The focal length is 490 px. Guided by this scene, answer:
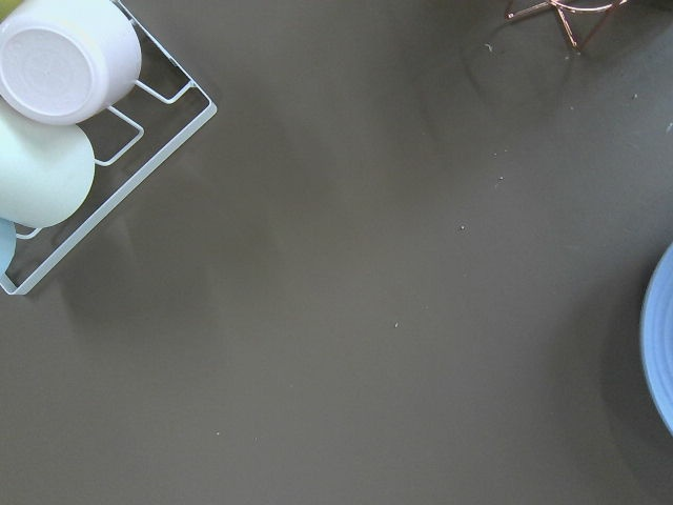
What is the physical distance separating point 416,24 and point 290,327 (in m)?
0.27

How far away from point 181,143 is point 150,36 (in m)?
0.09

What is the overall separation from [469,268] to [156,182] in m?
0.26

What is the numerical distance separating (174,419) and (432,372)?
207 millimetres

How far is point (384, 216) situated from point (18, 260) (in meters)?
0.31

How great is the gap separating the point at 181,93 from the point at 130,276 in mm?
156

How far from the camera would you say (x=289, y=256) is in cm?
39.1

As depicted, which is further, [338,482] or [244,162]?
[244,162]

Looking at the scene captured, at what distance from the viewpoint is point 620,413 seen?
358 mm

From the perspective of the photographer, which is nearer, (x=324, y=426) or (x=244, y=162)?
(x=324, y=426)

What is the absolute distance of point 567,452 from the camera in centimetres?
35.9

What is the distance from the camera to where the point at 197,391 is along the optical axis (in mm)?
388

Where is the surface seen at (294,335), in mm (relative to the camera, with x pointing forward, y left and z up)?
(385, 33, -63)

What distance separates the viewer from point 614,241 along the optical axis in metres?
0.37

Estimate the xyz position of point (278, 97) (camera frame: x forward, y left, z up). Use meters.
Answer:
(0.403, 0.048, 0.130)

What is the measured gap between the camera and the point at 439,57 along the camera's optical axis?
1.292 ft

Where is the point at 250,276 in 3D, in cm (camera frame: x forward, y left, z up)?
(39.2, 6.9, -1.7)

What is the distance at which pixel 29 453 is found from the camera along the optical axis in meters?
0.40

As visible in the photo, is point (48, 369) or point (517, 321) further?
point (48, 369)

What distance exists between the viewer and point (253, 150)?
401 millimetres

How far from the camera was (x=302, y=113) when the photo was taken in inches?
15.75
